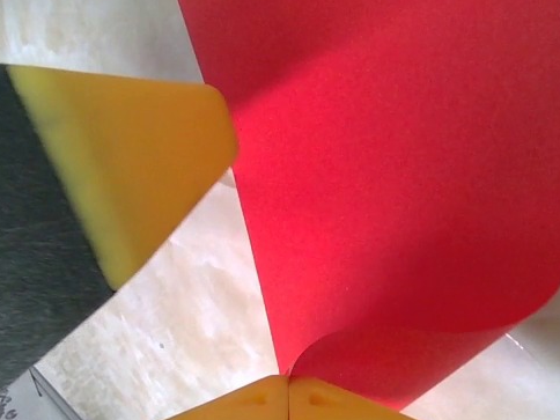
The actual distance between the spot at (159, 355) and the spot at (354, 83) is close to 19 cm.
The z-distance from the camera to the spot at (111, 161) is 7 cm.
The spot at (452, 366) is at a depth of 10 cm.
distance from the spot at (206, 302) to the spot at (413, 403) is roughly 9 cm
